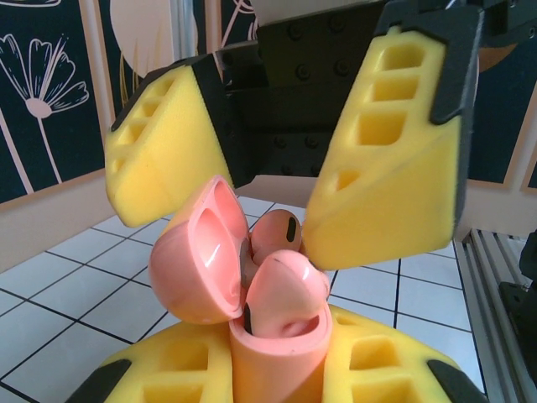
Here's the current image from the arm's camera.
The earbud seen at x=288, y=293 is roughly 0.015 m across.
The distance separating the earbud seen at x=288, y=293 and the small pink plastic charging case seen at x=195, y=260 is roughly 0.019 m.
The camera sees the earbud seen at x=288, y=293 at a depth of 0.064 m.
